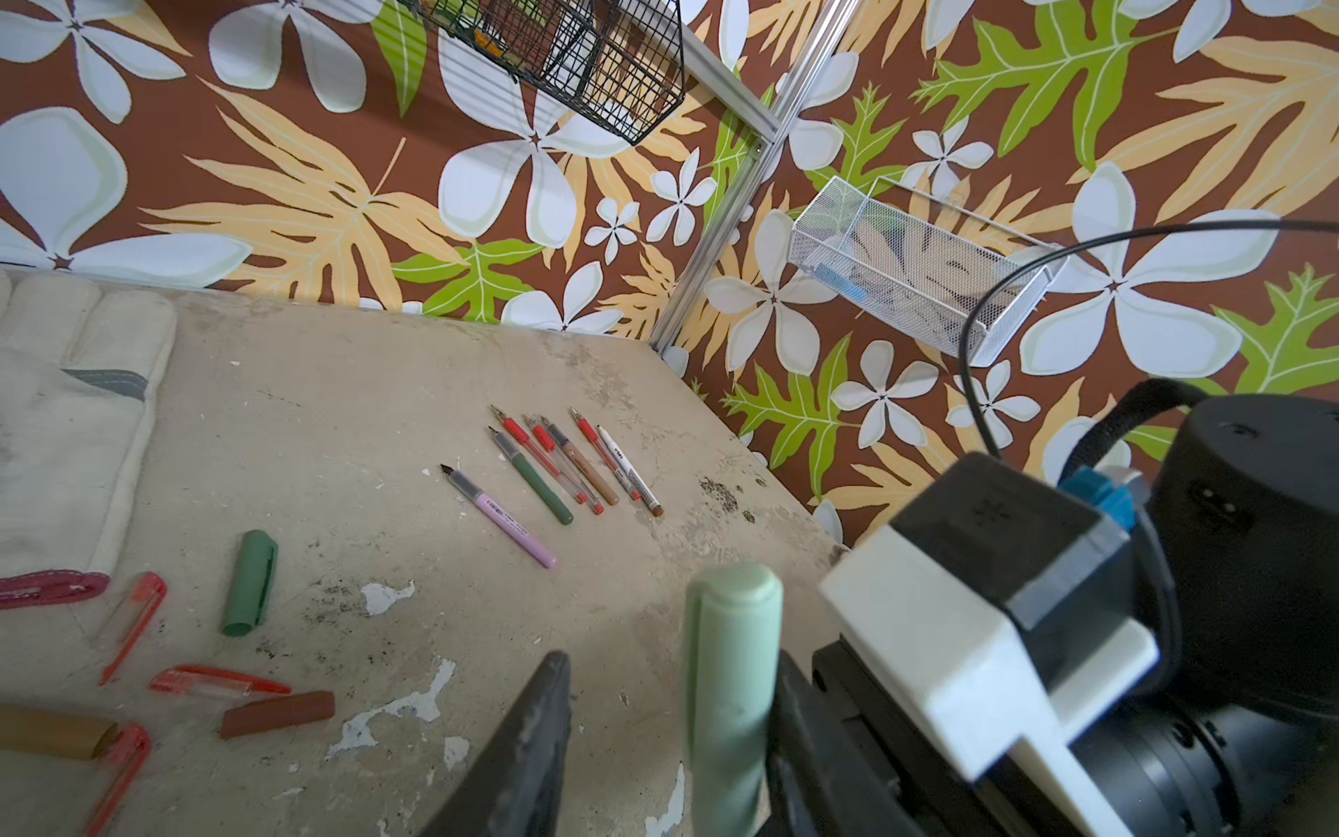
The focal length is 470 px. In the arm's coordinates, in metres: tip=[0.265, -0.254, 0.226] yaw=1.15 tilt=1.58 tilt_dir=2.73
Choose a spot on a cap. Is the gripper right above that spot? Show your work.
Cap: at (731, 638)
Spot straight below the gripper: (667, 679)
Gap right in the image: about -0.002 m
Gap up in the image: about -0.011 m, ignoring height (the point only appears above the landing spot because of the viewpoint)
Image right, in the arm's axes = (cos(yaw), sin(yaw)) = (cos(1.15), sin(1.15)) = (0.408, 0.913)
Image up, in the arm's axes = (-sin(yaw), cos(yaw)) = (-0.913, 0.408)
Move = gap right * image right + gap up * image up = -0.002 * (0.408, 0.913) + (-0.011) * (-0.913, 0.408) = (0.009, -0.006) m
Target = tip + move = (0.265, -0.254) + (0.009, -0.006) = (0.274, -0.260) m
Distance to move = sqrt(0.009^2 + (-0.006)^2) = 0.011 m
Lined up (within 0.02 m)? 0.011 < 0.02, so yes
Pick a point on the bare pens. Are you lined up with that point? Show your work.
Bare pens: at (560, 461)
Spot straight below the gripper: (667, 679)
Gap right in the image: about -0.015 m
Gap up in the image: about 0.342 m
Image right, in the arm's axes = (cos(yaw), sin(yaw)) = (cos(1.15), sin(1.15)) = (0.408, 0.913)
Image up, in the arm's axes = (-sin(yaw), cos(yaw)) = (-0.913, 0.408)
Move = gap right * image right + gap up * image up = -0.015 * (0.408, 0.913) + 0.342 * (-0.913, 0.408) = (-0.318, 0.126) m
Target = tip + move = (0.265, -0.254) + (-0.318, 0.126) = (-0.053, -0.128) m
Distance to move = sqrt((-0.318)^2 + 0.126^2) = 0.342 m
Lined up (within 0.02 m)? 0.342 >= 0.02, so no
